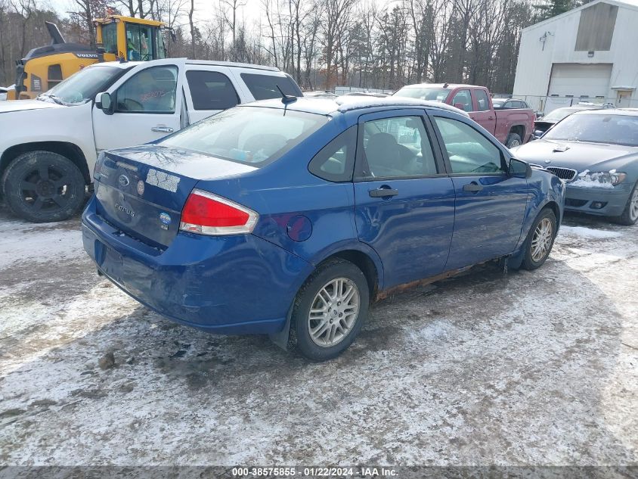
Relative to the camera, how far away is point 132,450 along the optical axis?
2.45 meters

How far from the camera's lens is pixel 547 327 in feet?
13.3

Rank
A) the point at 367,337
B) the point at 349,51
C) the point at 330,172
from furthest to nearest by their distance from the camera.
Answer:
the point at 349,51 > the point at 367,337 > the point at 330,172

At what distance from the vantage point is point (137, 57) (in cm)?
1443

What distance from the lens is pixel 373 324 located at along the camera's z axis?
3.96 metres

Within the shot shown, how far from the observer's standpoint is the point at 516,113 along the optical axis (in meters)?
13.3

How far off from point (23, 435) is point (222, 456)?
1028 millimetres

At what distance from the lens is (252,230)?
273 cm

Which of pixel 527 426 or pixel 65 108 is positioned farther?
pixel 65 108

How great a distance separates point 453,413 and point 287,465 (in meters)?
1.05

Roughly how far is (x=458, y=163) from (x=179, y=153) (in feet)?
7.29

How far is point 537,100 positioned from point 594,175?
35.7 meters

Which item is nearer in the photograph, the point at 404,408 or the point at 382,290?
the point at 404,408

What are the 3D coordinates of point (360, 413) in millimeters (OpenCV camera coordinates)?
(237, 1000, 2830)

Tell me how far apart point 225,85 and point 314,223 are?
4735 mm

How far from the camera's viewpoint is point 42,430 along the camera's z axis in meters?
2.55

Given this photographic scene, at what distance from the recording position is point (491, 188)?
4.28 m

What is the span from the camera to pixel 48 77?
482 inches

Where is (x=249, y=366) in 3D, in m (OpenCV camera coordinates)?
(-0.46, 0.84, 3.25)

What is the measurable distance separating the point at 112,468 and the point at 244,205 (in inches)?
57.0

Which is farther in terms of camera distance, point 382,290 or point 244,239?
point 382,290

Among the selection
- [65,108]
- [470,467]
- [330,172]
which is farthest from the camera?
[65,108]

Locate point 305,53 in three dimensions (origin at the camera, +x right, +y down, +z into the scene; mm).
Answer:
(-1348, -17875, 47313)
